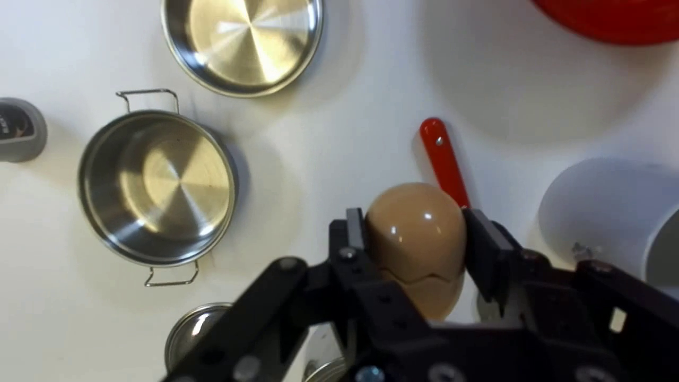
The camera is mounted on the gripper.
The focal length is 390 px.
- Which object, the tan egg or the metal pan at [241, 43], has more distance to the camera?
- the metal pan
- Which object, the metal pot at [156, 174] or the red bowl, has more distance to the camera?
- the metal pot
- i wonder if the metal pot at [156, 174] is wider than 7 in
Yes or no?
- no
